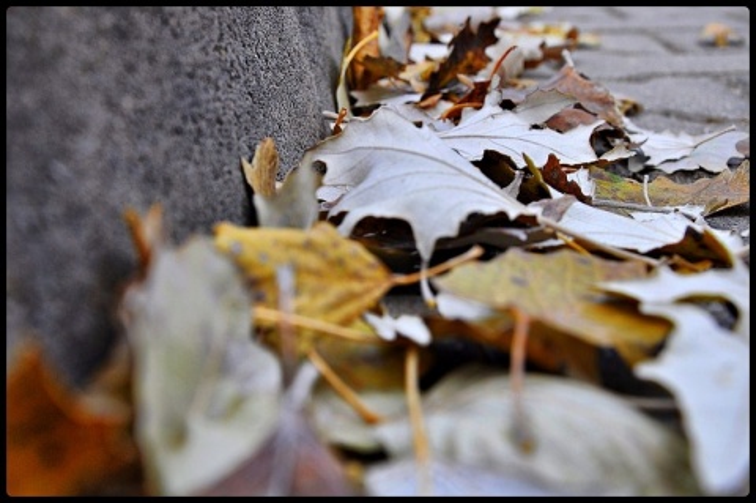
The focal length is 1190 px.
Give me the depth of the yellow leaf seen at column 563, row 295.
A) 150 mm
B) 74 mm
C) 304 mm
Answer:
C
